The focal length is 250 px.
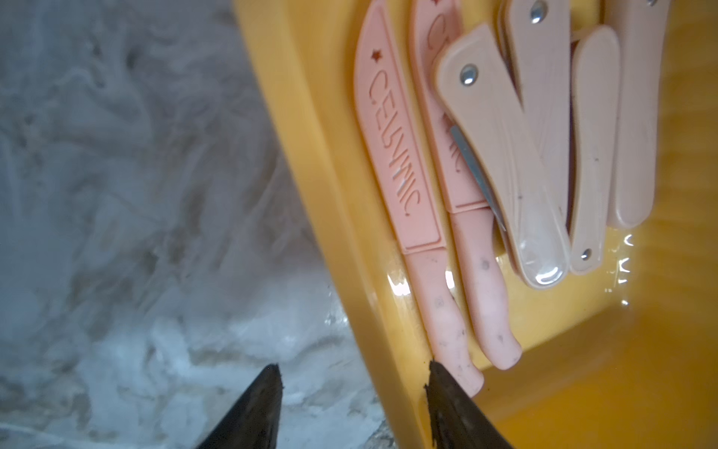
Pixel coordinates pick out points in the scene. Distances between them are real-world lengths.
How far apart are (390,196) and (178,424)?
0.142 meters

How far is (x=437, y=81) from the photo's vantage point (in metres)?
0.090

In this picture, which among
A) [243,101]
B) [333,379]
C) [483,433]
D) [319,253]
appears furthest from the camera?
[333,379]

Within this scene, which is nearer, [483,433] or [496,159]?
[483,433]

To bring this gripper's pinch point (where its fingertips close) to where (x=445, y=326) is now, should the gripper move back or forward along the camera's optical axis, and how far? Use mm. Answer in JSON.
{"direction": "forward", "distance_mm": 19}

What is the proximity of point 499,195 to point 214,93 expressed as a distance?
0.114m

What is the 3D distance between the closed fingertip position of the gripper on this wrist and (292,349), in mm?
39

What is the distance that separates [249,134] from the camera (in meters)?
0.091

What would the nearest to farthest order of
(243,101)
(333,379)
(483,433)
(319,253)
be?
(483,433) → (243,101) → (319,253) → (333,379)

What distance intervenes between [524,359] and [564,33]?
0.484ft

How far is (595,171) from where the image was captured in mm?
116

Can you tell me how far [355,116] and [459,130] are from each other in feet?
0.133

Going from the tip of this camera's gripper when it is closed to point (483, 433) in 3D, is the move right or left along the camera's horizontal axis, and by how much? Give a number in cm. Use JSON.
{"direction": "right", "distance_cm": 3.2}

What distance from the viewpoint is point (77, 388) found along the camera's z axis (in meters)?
0.106

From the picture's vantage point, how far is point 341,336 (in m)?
0.123

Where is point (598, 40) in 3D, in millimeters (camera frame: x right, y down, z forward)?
(99, -73, 102)

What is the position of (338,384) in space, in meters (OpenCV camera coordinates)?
(-0.009, 0.074, 0.132)

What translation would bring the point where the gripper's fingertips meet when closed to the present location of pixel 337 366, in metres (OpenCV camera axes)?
(-0.009, 0.013, 0.033)

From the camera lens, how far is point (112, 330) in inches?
4.01

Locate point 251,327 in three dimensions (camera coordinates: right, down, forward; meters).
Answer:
(-0.046, 0.039, 0.113)

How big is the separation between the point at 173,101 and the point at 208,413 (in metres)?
0.129

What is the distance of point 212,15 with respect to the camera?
7.9 cm

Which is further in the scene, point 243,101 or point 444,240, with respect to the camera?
point 444,240

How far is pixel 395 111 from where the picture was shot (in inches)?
3.67

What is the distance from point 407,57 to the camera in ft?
0.304

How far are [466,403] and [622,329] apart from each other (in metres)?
0.153
